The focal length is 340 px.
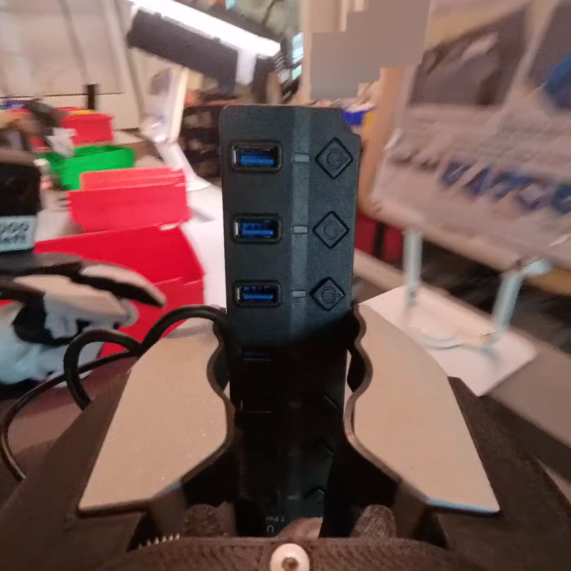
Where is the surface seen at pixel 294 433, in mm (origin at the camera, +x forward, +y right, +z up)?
(129, 4, -60)

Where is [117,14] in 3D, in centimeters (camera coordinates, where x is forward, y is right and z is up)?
(563.0, -243.9, 384.1)

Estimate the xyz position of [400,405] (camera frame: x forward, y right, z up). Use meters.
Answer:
(0.079, 0.028, -0.030)

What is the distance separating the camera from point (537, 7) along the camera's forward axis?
13.05 inches

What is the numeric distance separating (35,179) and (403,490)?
34.8 centimetres

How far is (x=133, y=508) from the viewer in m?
0.056

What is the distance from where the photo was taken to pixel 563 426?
1.127 feet

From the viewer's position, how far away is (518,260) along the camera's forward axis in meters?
0.325

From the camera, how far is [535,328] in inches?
65.36

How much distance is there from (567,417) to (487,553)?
1.397 feet

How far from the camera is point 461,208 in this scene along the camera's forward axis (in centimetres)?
38.1

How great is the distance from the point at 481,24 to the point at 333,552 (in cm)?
47.4

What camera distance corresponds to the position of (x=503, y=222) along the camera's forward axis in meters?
0.346

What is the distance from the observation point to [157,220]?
3.036ft

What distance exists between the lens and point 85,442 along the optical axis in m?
0.069
